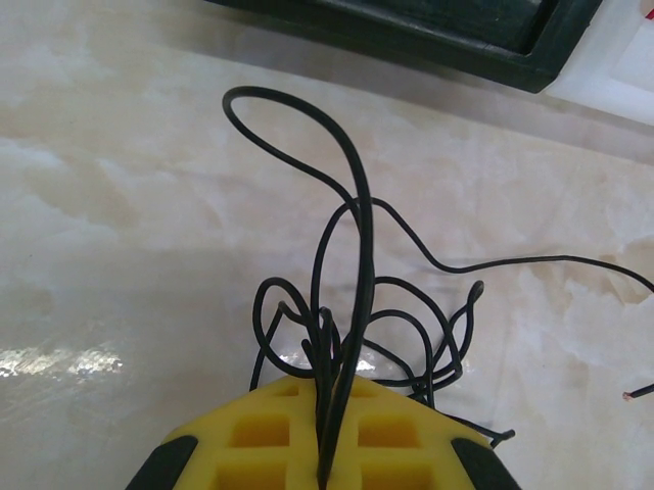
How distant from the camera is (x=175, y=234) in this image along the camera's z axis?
0.373 ft

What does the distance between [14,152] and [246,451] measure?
0.331ft

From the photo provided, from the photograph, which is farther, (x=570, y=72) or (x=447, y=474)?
(x=570, y=72)

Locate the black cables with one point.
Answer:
(359, 296)

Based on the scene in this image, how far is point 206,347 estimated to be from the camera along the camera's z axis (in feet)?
0.358

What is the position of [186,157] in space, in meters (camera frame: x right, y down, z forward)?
(-0.040, -0.027, 0.120)

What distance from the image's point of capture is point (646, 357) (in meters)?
0.156

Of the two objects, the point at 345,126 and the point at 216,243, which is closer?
the point at 216,243

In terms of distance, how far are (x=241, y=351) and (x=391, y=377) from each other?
0.047 meters

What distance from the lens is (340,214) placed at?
13.1cm

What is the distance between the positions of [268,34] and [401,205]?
0.247ft

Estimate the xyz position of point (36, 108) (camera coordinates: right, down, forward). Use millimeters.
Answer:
(-79, -39, 110)

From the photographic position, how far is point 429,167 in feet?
0.479

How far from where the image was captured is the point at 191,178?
11.9 centimetres

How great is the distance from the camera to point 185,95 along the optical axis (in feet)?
0.408

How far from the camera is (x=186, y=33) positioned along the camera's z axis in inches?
5.09

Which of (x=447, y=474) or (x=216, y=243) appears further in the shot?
(x=216, y=243)

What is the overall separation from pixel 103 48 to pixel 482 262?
5.58 inches
